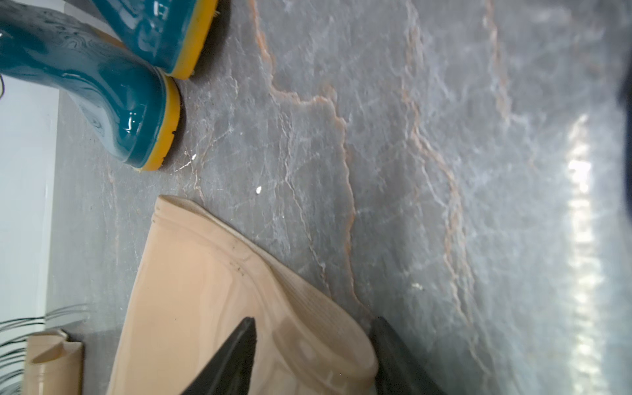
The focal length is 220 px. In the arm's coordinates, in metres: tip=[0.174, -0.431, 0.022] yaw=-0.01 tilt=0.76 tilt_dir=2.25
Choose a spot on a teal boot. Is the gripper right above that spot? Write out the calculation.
Teal boot: at (53, 52)
Going straight down, the gripper lands at: (329, 313)
Offset right in the image ~ -0.192 m
Offset up in the image ~ 0.158 m
Image right, in the arm's axes = (cos(yaw), sin(yaw)) = (cos(-0.01), sin(-0.01)) = (1.000, -0.010)
Image up, in the arm's axes = (-sin(yaw), cos(yaw)) = (0.010, 1.000)
Move = offset right * image right + offset up * image up = -0.192 * (1.000, -0.010) + 0.158 * (0.010, 1.000) = (-0.190, 0.160) m
Target = tip + move = (0.174, -0.431) + (-0.190, 0.160) = (-0.016, -0.271) m
Length of the move = sqrt((-0.190)**2 + 0.160**2) = 0.248 m
Lined up (within 0.02 m)? 0.248 >= 0.02, so no
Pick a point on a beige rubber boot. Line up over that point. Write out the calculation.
Beige rubber boot: at (209, 280)
Going straight down, the gripper lands at: (329, 313)
Offset right in the image ~ -0.086 m
Offset up in the image ~ 0.005 m
Image right, in the arm's axes = (cos(yaw), sin(yaw)) = (cos(-0.01), sin(-0.01)) = (1.000, -0.010)
Image up, in the arm's axes = (-sin(yaw), cos(yaw)) = (0.010, 1.000)
Move = offset right * image right + offset up * image up = -0.086 * (1.000, -0.010) + 0.005 * (0.010, 1.000) = (-0.086, 0.006) m
Target = tip + move = (0.174, -0.431) + (-0.086, 0.006) = (0.088, -0.425) m
Length of the move = sqrt((-0.086)**2 + 0.006**2) = 0.086 m
Lined up before the move (within 0.02 m)? 0.086 >= 0.02, so no
